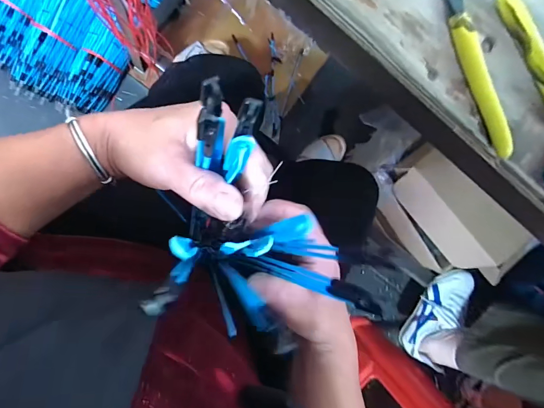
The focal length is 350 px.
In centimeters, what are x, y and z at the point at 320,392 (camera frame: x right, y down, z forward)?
(3.5, 14.6, 29.9)

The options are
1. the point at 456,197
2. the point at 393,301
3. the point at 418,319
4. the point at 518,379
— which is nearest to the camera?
the point at 518,379

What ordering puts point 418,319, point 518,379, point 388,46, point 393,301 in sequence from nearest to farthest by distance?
point 388,46 → point 518,379 → point 418,319 → point 393,301

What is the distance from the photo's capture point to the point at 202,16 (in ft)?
3.19

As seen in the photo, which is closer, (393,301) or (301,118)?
(301,118)

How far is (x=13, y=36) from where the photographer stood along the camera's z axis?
0.75 meters

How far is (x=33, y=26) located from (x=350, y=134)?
860mm

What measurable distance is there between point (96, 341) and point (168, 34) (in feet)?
3.21

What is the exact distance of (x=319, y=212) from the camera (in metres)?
0.54

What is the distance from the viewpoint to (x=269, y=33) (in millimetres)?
1030

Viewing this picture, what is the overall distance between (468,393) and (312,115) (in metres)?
0.86

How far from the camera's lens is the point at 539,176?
0.29 meters

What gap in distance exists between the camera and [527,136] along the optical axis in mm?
293

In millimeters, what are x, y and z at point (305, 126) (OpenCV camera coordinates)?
(94, -241, 1081)

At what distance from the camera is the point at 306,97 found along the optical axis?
1.07 meters

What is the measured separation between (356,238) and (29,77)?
0.82 metres

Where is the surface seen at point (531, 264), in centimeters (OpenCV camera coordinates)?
(66.5, 15.0, 104.2)

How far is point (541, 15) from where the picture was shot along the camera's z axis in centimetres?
29.6

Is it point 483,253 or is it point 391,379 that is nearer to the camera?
point 483,253

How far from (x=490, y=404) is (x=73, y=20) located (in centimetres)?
138.1

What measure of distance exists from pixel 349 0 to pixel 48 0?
84.8 centimetres

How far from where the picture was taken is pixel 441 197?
0.84 m

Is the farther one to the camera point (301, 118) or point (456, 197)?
point (301, 118)
